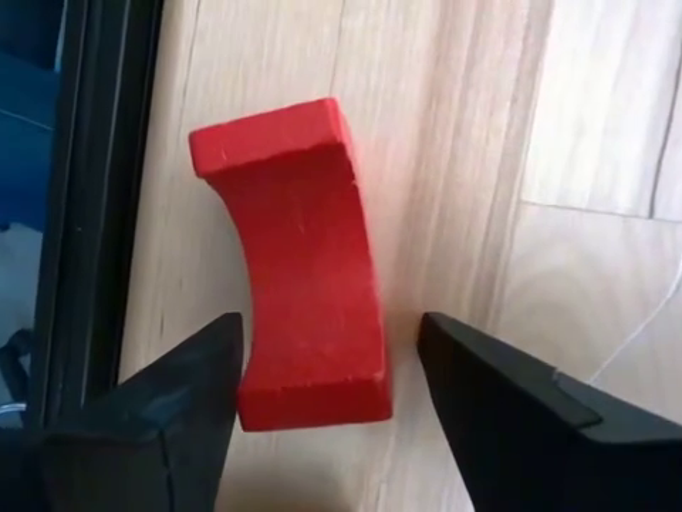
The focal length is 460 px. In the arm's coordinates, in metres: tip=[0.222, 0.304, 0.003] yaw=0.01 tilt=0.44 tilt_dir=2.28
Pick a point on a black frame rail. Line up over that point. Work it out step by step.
Black frame rail: pixel (101, 214)
Where the gripper would land: (337, 335)
Error right in the picture: about -0.064 m
Error up in the picture: about 0.029 m
Picture right, in the arm's axes = (cos(yaw), sin(yaw)) = (cos(0.01), sin(0.01)) = (1.000, 0.010)
Picture up, in the arm's axes = (-sin(yaw), cos(yaw)) = (-0.010, 1.000)
Move = error right * picture right + error up * picture up = -0.064 * (1.000, 0.010) + 0.029 * (-0.010, 1.000) = (-0.064, 0.028) m
Target = tip + move = (0.222, 0.304) + (-0.064, 0.028) = (0.158, 0.332) m
Distance to move = sqrt((-0.064)^2 + 0.028^2) = 0.070 m
Lined up to begin with (within 0.02 m)? 0.070 >= 0.02, so no
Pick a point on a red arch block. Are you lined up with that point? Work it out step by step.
Red arch block: pixel (300, 256)
Where the gripper would land: (337, 335)
Error right in the picture: about -0.005 m
Error up in the picture: about 0.018 m
Picture right, in the arm's axes = (cos(yaw), sin(yaw)) = (cos(0.01), sin(0.01)) = (1.000, 0.010)
Picture up, in the arm's axes = (-sin(yaw), cos(yaw)) = (-0.010, 1.000)
Move = error right * picture right + error up * picture up = -0.005 * (1.000, 0.010) + 0.018 * (-0.010, 1.000) = (-0.005, 0.018) m
Target = tip + move = (0.222, 0.304) + (-0.005, 0.018) = (0.217, 0.322) m
Distance to move = sqrt((-0.005)^2 + 0.018^2) = 0.019 m
Lined up (within 0.02 m)? 0.019 < 0.02, so yes
